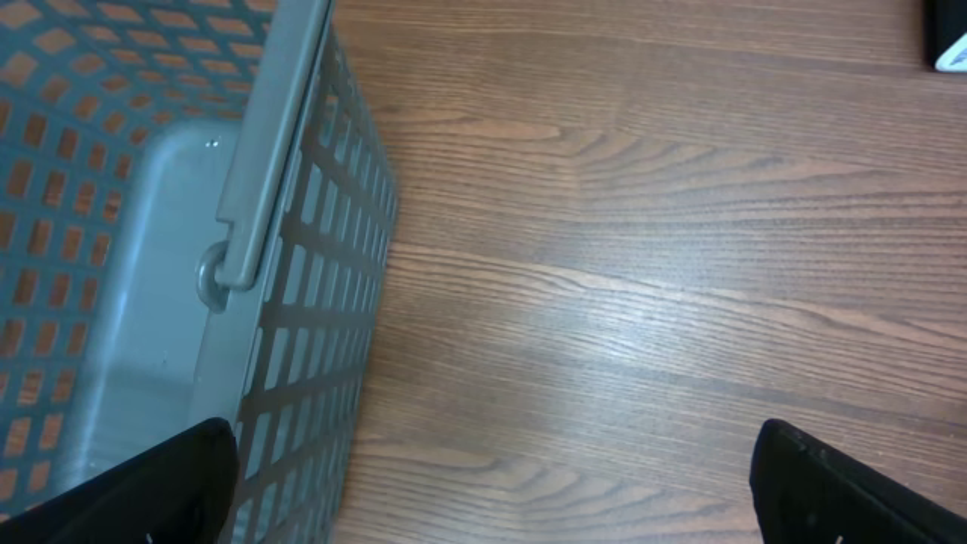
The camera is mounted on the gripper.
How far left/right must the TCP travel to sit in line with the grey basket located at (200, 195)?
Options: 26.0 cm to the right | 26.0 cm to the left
26.0 cm to the left
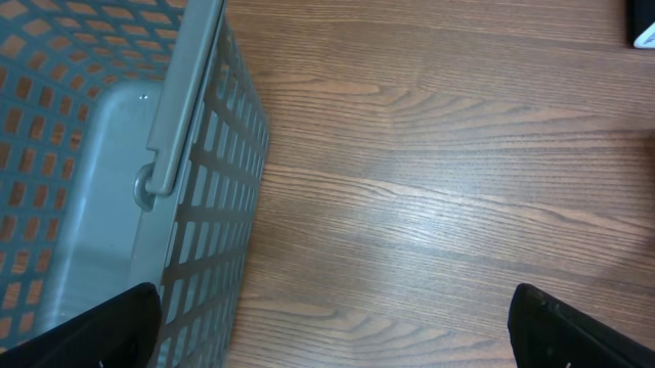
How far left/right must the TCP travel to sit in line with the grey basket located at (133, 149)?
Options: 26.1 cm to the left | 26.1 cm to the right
26.1 cm to the left
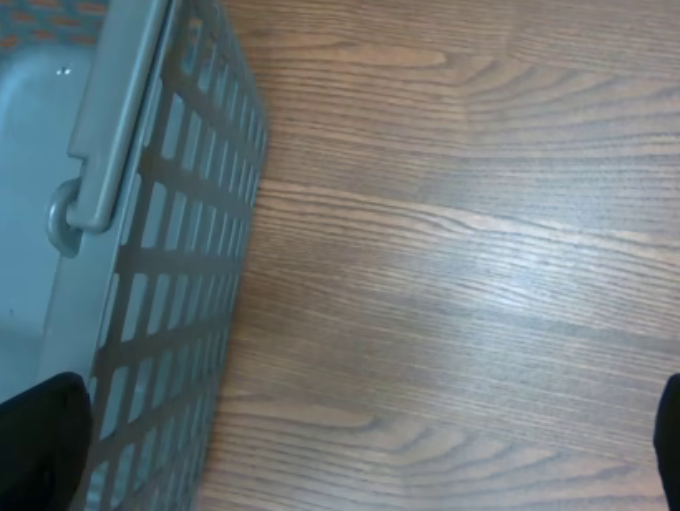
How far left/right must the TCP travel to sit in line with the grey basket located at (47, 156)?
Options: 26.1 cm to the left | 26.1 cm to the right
26.1 cm to the left
